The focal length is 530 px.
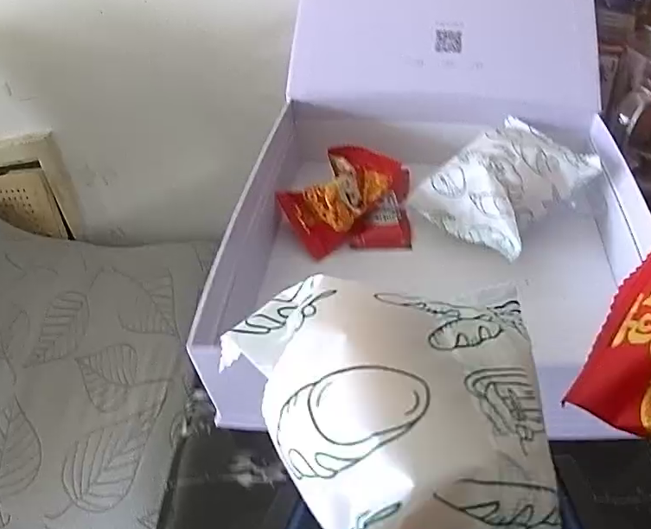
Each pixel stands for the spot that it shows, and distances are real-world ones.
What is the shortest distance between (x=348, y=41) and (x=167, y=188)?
1.591ft

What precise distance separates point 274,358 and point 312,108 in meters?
0.298

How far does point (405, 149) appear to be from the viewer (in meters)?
0.382

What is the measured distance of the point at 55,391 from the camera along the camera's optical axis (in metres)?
0.617

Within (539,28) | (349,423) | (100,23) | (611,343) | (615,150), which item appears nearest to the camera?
(349,423)

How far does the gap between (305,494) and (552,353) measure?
0.210 meters

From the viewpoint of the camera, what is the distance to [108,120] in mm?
707

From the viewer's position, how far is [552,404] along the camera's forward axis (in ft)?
0.679

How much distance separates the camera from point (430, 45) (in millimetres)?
353

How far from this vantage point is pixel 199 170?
744 mm

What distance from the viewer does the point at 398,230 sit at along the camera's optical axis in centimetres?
32.8

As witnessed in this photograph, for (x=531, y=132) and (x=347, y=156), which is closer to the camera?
(x=531, y=132)

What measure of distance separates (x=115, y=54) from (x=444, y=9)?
1.542 ft

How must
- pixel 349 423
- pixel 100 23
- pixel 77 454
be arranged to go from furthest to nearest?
pixel 100 23
pixel 77 454
pixel 349 423

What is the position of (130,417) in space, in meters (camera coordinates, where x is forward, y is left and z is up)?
(0.589, 0.239, -0.172)

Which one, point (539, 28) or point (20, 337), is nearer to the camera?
point (539, 28)

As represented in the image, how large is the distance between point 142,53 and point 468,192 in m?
0.523

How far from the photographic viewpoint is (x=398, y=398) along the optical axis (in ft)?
0.279

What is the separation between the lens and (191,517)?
22.0cm

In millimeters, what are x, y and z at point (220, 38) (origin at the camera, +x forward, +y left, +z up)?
(605, 139, 276)

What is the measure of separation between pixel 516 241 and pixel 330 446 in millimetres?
224

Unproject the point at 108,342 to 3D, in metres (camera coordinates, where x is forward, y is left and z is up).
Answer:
(0.673, 0.297, -0.096)

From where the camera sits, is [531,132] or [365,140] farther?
[365,140]
